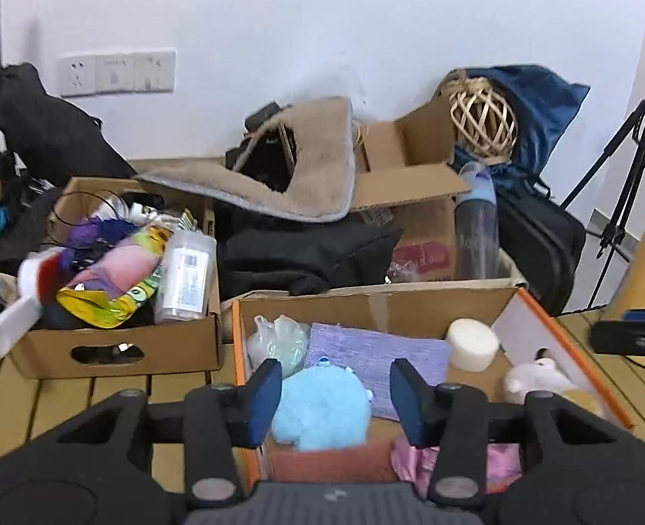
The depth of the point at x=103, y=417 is 0.083m.
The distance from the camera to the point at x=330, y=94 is 0.815m.
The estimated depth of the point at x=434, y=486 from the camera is 0.060m.
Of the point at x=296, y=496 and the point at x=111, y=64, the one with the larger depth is the point at x=111, y=64.
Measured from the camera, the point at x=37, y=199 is 0.522m away.
